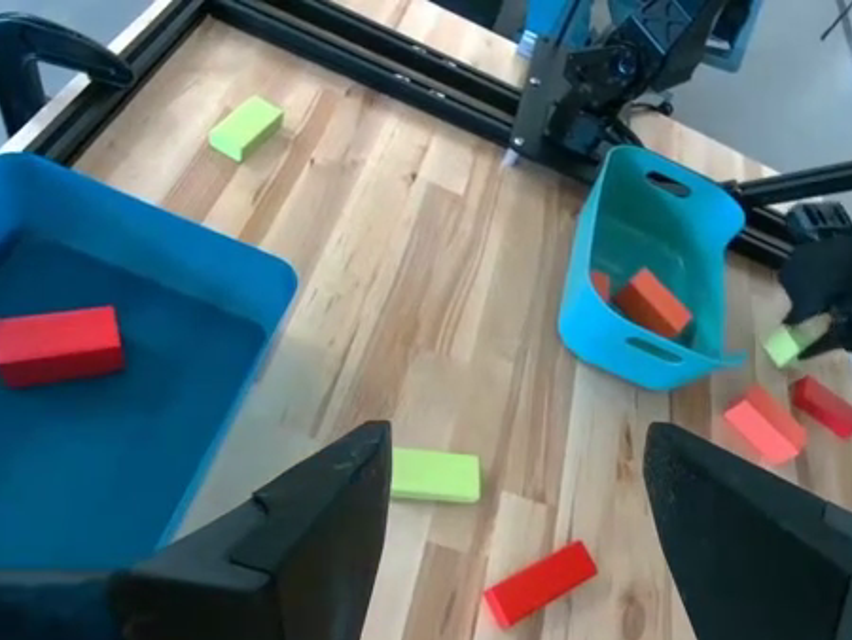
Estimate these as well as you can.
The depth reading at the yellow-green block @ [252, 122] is 498 mm.
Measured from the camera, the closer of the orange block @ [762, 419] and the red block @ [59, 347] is the red block.
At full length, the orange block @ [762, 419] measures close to 63 mm.
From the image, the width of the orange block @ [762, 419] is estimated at 40 mm.
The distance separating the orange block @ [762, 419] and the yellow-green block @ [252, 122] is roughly 489 mm.
